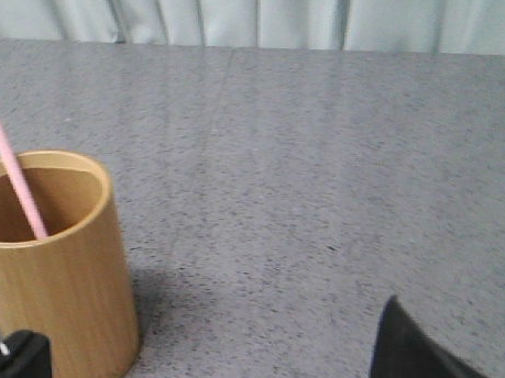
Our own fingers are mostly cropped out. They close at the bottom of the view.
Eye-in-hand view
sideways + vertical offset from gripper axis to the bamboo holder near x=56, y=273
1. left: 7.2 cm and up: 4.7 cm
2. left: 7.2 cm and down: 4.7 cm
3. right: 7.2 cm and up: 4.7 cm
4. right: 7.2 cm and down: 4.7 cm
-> 2. left: 7.2 cm and down: 4.7 cm
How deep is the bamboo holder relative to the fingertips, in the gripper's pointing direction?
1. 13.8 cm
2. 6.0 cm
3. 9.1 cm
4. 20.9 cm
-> 1. 13.8 cm
